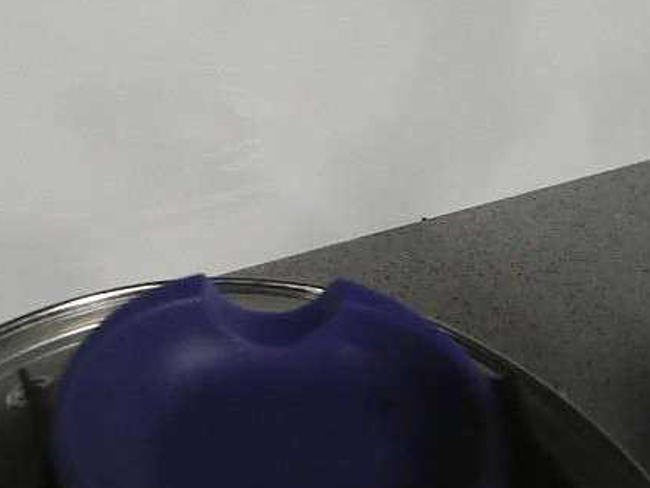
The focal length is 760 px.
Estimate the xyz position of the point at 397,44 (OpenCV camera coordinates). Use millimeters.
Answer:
(40, -111, 421)

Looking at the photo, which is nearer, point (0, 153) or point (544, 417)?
point (544, 417)

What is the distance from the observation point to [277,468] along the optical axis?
0.358 feet

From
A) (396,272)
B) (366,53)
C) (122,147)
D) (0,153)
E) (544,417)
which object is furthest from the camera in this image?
(396,272)

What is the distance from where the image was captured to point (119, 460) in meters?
0.10

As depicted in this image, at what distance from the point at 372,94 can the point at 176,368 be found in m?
0.34

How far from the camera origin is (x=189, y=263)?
1.414 ft

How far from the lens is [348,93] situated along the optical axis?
42.2 cm

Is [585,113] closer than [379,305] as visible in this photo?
No

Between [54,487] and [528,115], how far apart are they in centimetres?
46.2

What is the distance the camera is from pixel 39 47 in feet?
1.05

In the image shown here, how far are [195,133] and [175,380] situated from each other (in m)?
0.28

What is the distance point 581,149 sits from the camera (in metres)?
0.56

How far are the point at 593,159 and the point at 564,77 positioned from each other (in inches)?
3.64

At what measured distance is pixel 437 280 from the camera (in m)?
0.46

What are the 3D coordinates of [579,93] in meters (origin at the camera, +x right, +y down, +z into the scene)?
(0.173, -0.103, 0.525)

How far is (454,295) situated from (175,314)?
1.153ft

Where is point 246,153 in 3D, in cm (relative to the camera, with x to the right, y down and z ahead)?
(-4.3, -4.9, 40.9)

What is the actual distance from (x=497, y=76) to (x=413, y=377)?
1.278 feet

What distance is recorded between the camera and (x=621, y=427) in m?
0.38

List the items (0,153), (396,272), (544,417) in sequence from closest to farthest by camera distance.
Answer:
(544,417)
(0,153)
(396,272)

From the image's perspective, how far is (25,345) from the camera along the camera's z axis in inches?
7.13

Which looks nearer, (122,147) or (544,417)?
(544,417)
